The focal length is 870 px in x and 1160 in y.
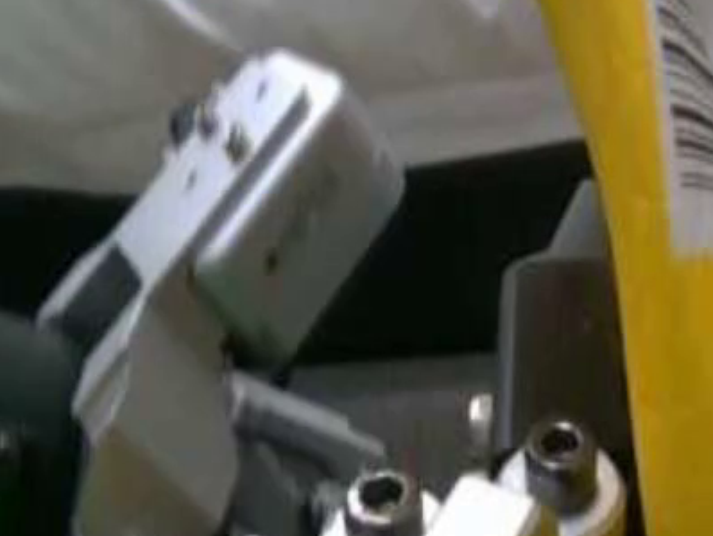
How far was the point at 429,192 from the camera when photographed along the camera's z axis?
57.0 centimetres

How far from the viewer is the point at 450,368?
2.088 feet

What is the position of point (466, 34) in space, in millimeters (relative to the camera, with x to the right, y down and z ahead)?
(66, -105, 522)

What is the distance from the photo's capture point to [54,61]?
0.475m

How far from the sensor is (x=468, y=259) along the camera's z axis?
60.7 centimetres

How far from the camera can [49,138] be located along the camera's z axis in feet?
1.618

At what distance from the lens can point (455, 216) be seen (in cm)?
58.4

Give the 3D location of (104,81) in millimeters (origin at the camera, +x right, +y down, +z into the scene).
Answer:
(-126, -73, 485)

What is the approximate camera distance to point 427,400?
0.618 m

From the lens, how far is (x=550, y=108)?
1.802 feet

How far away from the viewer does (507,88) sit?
1.766 feet
